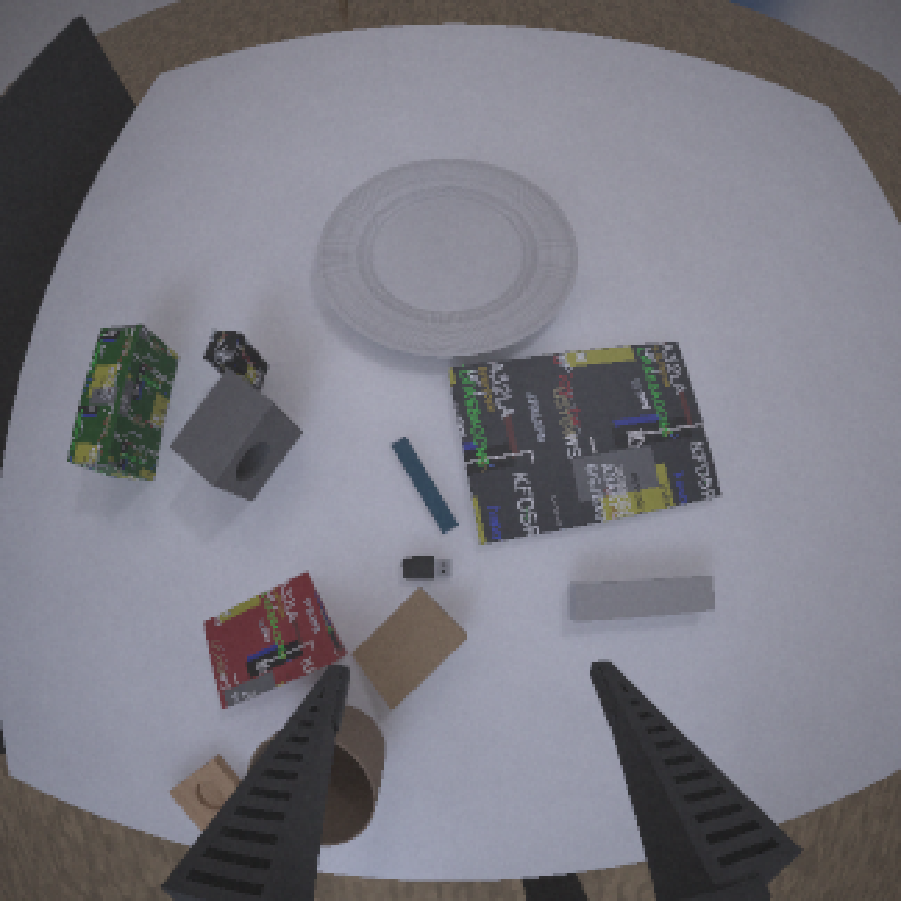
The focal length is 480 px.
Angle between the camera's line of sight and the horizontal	75°
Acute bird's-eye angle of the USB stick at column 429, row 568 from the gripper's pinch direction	1°
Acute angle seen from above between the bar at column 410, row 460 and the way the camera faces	30°
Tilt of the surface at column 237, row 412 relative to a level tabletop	0°
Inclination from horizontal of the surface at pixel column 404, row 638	34°
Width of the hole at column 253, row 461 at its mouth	3 cm
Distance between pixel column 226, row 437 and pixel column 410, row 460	13 cm
